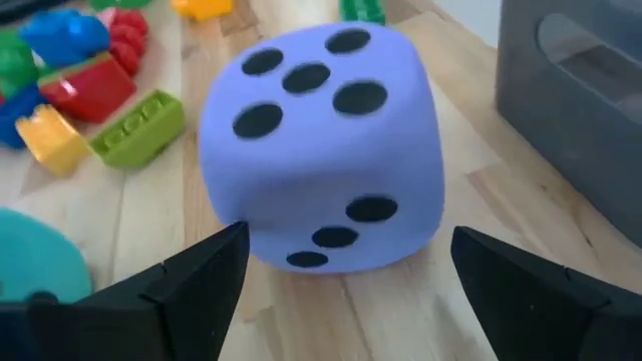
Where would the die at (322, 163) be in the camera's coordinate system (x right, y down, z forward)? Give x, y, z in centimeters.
(0.0, -0.5, 9.3)
